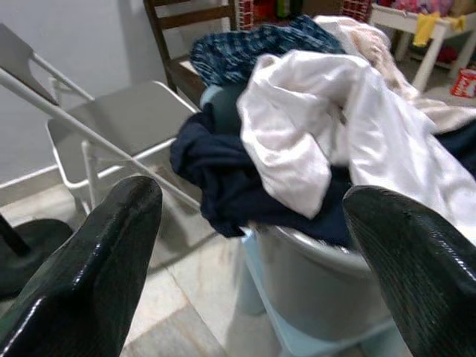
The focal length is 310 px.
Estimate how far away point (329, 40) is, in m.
0.406
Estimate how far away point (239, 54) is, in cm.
43.0
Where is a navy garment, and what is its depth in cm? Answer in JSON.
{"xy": [224, 59], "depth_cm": 44.6}
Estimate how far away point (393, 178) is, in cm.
31.8
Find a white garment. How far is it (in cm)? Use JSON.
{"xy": [316, 111], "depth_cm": 35.4}
